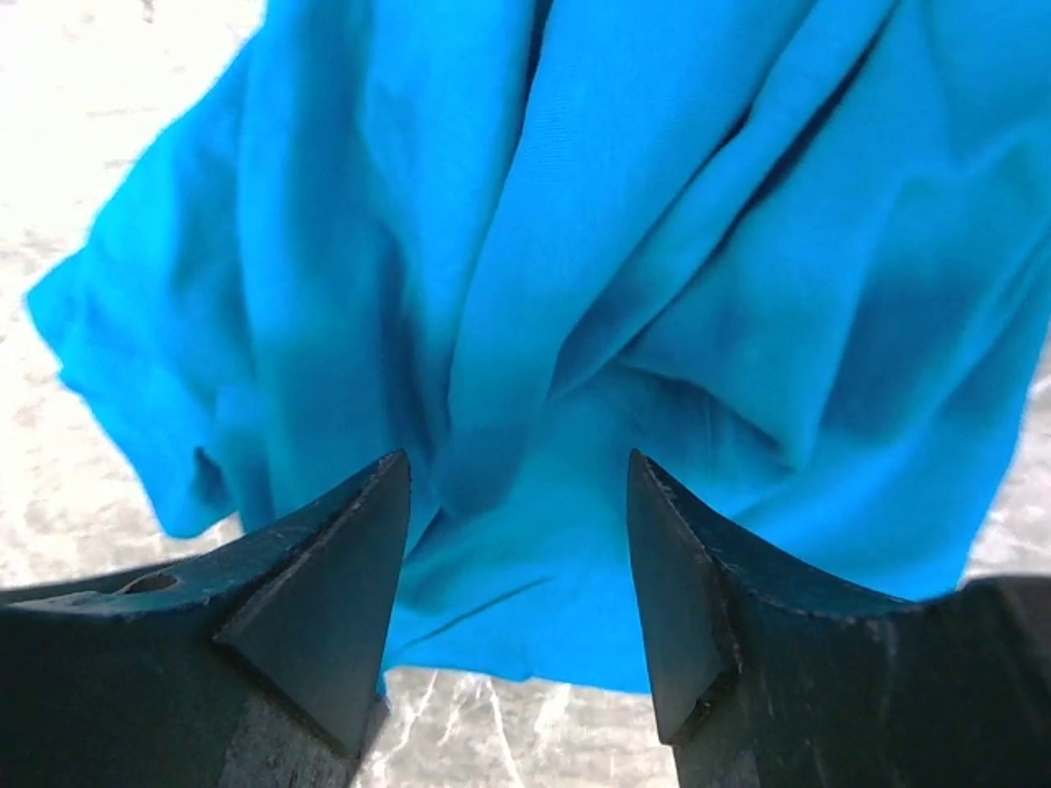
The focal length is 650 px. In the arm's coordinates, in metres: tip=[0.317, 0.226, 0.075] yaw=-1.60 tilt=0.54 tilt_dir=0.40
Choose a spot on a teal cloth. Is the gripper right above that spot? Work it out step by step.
Teal cloth: at (513, 242)
Going straight down, the gripper lands at: (523, 458)
Gap right in the image: about -0.001 m
Gap up in the image: about 0.052 m
Image right, in the arm's axes = (cos(yaw), sin(yaw)) = (cos(-1.60), sin(-1.60)) = (-0.029, -1.000)
Image up, in the arm's axes = (-sin(yaw), cos(yaw)) = (1.000, -0.029)
Move = gap right * image right + gap up * image up = -0.001 * (-0.029, -1.000) + 0.052 * (1.000, -0.029) = (0.052, -0.001) m
Target = tip + move = (0.317, 0.226) + (0.052, -0.001) = (0.369, 0.225) m
Length of the move = sqrt(0.052^2 + (-0.001)^2) = 0.052 m
Lined up (within 0.02 m)? 0.052 >= 0.02, so no
